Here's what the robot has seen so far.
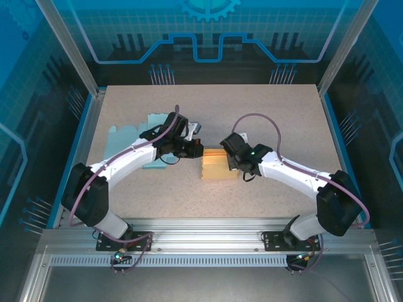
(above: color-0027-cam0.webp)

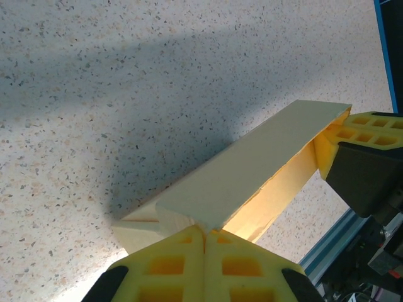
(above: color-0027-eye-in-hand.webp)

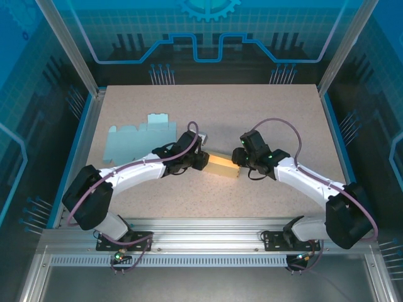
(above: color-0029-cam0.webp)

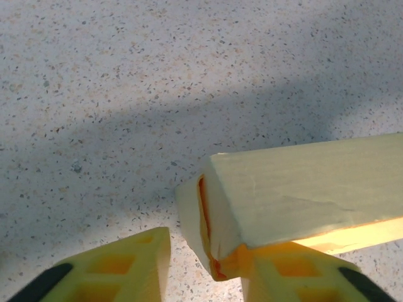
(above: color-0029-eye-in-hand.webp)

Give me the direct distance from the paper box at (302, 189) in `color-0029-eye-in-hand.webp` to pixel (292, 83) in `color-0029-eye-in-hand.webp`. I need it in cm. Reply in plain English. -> It comes to 16.9 centimeters.
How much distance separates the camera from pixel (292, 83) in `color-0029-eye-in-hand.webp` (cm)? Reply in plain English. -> Estimated at 23.3 centimeters.
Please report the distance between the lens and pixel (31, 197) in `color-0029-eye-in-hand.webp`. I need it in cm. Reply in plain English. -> Its depth is about 17.3 centimeters.
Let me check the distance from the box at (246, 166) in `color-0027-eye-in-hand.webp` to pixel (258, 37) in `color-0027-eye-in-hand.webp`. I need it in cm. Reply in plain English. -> My estimate is 23.4 centimeters.
